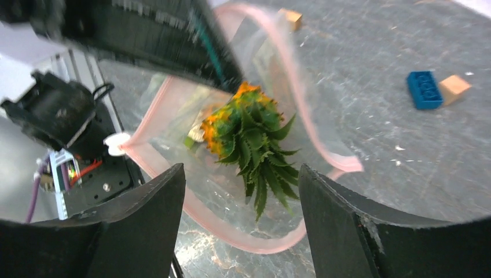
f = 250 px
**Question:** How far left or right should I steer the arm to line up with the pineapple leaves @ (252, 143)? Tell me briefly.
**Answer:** Roughly 1.0 cm to the right.

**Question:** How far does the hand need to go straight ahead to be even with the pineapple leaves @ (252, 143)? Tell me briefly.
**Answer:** 7.4 cm ahead.

